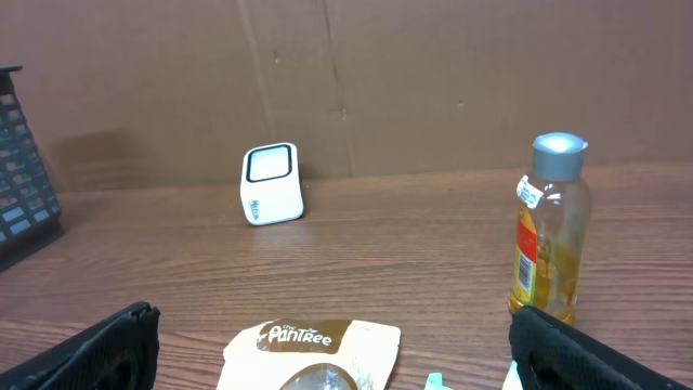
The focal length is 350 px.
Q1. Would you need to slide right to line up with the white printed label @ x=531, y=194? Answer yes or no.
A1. yes

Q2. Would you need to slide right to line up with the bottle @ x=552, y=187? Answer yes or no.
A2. yes

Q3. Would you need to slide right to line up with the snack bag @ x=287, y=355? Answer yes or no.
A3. no

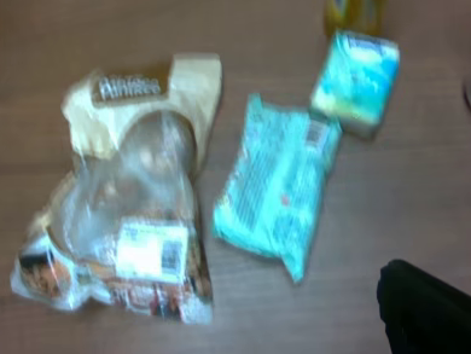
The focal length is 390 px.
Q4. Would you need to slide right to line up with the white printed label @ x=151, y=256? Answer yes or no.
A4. no

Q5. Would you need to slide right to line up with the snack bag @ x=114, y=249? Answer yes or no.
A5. no

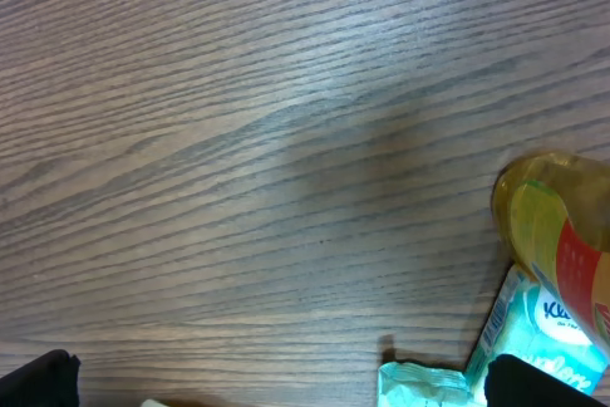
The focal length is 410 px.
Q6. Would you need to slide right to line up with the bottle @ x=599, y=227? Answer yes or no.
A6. yes

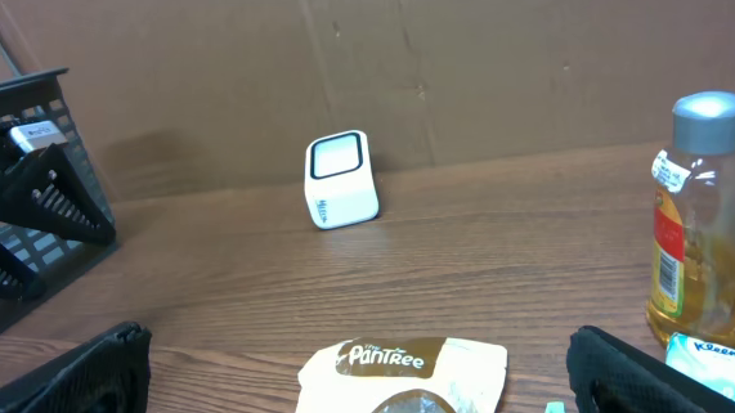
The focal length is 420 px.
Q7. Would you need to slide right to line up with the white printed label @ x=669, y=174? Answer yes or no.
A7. yes

